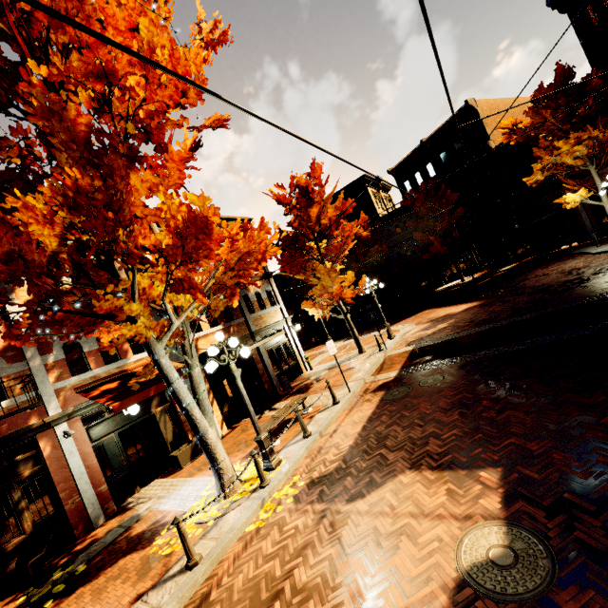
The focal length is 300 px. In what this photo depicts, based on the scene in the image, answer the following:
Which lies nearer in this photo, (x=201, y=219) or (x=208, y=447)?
(x=201, y=219)

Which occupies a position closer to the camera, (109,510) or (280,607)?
(280,607)

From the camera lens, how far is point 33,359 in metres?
8.79

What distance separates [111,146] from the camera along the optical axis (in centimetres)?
464

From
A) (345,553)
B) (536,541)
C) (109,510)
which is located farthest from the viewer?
(109,510)

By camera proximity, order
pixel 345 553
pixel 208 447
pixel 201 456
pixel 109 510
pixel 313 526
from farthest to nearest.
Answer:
1. pixel 201 456
2. pixel 109 510
3. pixel 208 447
4. pixel 313 526
5. pixel 345 553

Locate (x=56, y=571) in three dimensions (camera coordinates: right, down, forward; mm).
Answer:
(-5743, 6206, 7055)

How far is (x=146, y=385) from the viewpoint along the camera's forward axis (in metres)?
9.57

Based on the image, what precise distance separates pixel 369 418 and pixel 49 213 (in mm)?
8472

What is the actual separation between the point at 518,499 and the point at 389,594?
212cm

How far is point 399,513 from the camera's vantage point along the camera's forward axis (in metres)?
4.75

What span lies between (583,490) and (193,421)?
6930mm

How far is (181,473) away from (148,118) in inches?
397

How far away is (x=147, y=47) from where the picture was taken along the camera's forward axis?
4742 mm

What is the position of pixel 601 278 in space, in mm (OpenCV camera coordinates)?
(11994, -1014, 12242)

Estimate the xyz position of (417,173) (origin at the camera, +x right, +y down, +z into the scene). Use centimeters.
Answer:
(1218, -1402, 3262)

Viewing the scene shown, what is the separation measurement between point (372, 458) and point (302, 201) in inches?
457

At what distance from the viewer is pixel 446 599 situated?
10.8 ft

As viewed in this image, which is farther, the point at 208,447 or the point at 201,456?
the point at 201,456

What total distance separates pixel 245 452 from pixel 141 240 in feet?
23.3

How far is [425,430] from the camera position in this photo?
265 inches

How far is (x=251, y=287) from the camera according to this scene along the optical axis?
16.6 metres

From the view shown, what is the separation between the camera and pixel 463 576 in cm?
346
